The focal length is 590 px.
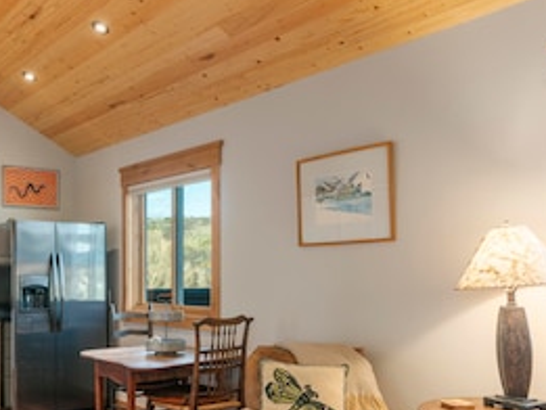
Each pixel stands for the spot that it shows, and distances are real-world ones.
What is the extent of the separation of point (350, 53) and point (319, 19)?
0.30 m

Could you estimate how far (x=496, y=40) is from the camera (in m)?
3.19

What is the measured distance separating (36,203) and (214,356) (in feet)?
9.94

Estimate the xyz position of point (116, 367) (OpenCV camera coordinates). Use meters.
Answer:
(-1.02, 1.05, 3.63)

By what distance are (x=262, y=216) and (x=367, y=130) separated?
37.2 inches

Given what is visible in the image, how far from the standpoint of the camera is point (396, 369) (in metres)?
3.33

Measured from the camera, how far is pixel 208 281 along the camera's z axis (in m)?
4.68

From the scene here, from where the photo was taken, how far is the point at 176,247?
5.00 meters

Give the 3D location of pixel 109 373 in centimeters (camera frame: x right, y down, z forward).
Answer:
(-109, 112, 371)

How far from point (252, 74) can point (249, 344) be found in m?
1.84

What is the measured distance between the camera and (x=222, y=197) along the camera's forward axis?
4496 mm

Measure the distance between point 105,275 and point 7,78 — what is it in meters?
1.96

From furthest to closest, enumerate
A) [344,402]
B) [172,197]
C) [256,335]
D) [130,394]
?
[172,197], [256,335], [130,394], [344,402]

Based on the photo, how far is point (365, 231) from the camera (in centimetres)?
357

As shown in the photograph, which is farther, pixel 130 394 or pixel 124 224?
pixel 124 224

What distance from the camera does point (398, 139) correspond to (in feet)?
11.5

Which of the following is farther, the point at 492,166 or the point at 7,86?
the point at 7,86

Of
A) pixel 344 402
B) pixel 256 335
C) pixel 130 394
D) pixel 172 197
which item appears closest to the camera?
pixel 344 402

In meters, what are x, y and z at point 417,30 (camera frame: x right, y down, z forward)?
(0.68, -0.87, 3.41)

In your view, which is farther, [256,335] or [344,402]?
[256,335]

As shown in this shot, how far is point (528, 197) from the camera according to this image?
3015 millimetres

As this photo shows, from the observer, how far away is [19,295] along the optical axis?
183 inches

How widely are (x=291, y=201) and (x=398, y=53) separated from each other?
1.06 m
